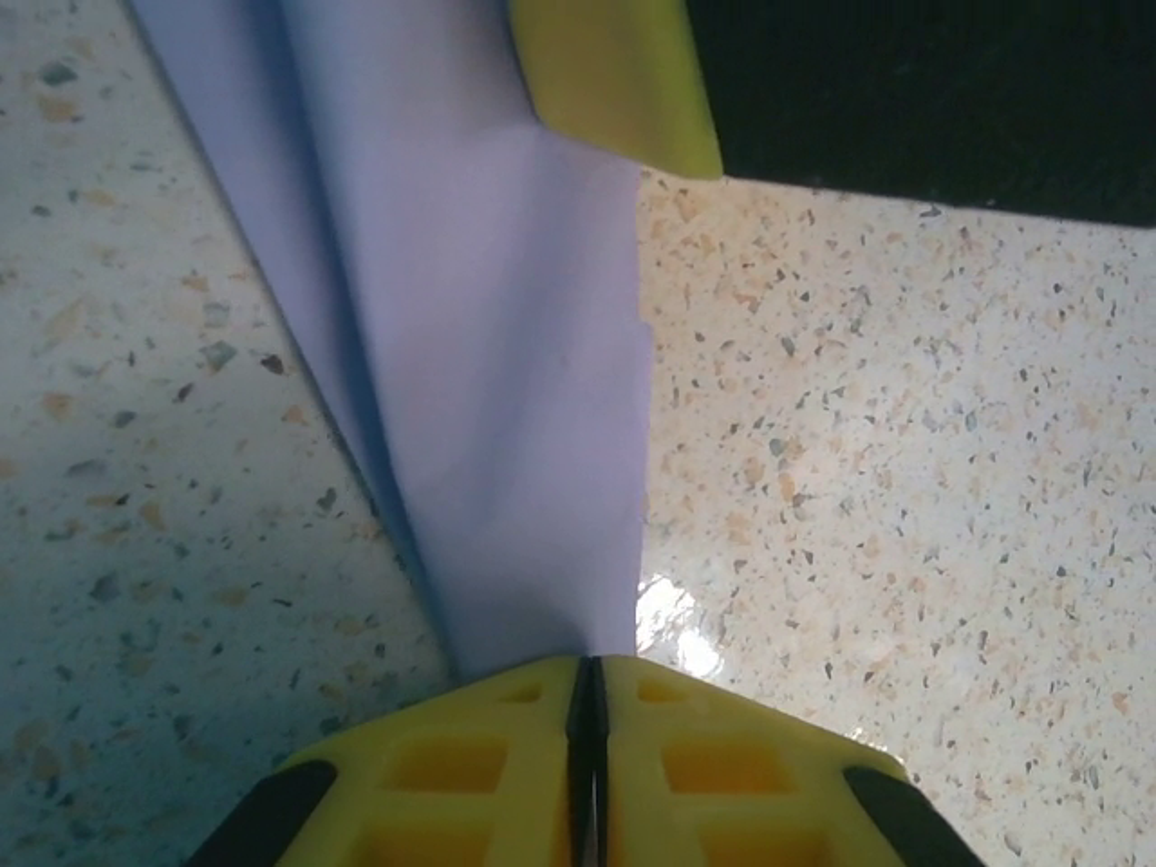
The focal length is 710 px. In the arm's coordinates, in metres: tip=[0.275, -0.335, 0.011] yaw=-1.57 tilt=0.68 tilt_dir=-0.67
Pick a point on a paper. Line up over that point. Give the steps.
Paper: at (488, 326)
Spot straight below the gripper: (580, 686)
Gap right in the picture ≈ -0.013 m
Gap up in the picture ≈ 0.048 m
Picture right, in the arm's axes = (cos(yaw), sin(yaw)) = (cos(-1.57), sin(-1.57)) = (0.001, -1.000)
Picture up, in the arm's axes = (-sin(yaw), cos(yaw)) = (1.000, 0.001)
Move = gap right × picture right + gap up × picture up = -0.013 × (0.001, -1.000) + 0.048 × (1.000, 0.001) = (0.048, 0.013) m
New position = tip + move = (0.275, -0.335) + (0.048, 0.013) = (0.323, -0.322) m
Distance to move = √(0.048² + 0.013²) = 0.050 m
Lined up before moving (within 0.02 m)? 0.050 ≥ 0.02, so no
